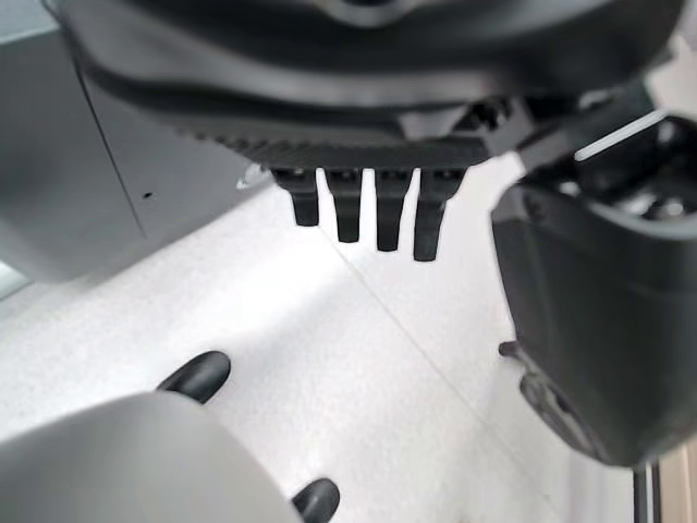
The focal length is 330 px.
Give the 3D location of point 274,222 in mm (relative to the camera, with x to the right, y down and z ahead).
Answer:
(-176, -92, 639)

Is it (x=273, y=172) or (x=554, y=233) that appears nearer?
(x=554, y=233)

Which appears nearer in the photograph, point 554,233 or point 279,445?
point 554,233

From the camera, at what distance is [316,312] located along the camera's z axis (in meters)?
0.622

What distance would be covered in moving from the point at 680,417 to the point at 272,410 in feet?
1.858

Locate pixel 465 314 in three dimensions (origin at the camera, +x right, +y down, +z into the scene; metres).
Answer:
(0.233, 0.103, 0.768)

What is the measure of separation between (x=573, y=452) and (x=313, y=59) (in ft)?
3.266

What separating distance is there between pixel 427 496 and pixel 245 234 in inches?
23.04

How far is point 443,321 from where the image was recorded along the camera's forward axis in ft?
2.414

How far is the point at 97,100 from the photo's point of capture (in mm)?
240

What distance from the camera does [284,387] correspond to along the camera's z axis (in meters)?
0.561

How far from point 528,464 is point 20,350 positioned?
0.922 metres

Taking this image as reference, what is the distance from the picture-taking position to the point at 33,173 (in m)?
0.252

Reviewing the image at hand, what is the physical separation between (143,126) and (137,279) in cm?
31.3

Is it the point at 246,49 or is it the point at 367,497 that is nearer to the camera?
the point at 246,49

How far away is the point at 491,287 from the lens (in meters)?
0.832

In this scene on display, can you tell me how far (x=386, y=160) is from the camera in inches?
2.83

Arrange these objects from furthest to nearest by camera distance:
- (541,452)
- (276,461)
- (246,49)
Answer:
(541,452) → (276,461) → (246,49)

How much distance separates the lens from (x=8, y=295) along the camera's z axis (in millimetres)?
447

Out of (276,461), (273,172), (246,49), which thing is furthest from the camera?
(276,461)

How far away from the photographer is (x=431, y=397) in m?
0.667

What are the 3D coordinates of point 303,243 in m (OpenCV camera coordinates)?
(-0.124, -0.053, 0.652)

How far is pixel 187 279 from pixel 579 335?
1.934ft
